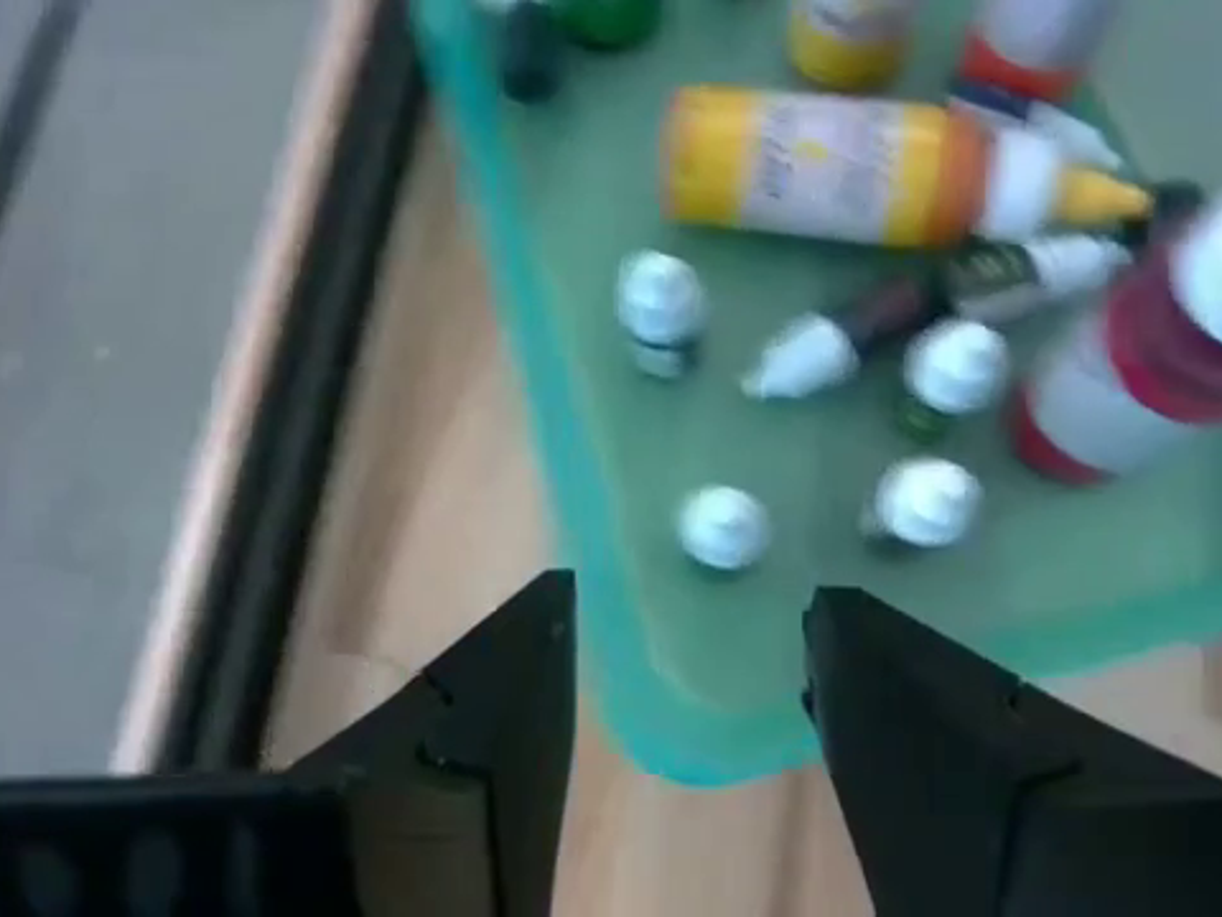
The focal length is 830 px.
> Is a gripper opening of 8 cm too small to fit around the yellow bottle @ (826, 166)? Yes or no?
No
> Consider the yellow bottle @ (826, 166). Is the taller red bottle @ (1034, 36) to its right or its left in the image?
Right
